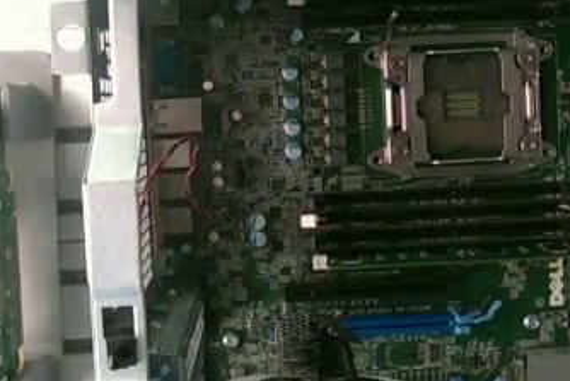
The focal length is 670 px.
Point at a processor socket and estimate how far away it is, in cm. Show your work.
Position in the image: (459, 93)
Endpoints: (384, 107), (539, 102)
Size in pixels = √((539 - 384)² + (107 - 102)²) = 155 px
Real size ≈ 8.4 cm
Distance = focal length × real size / size in pixels = 670 × 8.4 / 155 = 36.3 cm
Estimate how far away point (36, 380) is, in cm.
36.0
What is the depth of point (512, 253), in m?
0.349
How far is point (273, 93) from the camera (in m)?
0.359
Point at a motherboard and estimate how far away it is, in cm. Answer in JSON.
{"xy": [429, 173], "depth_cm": 36.0}
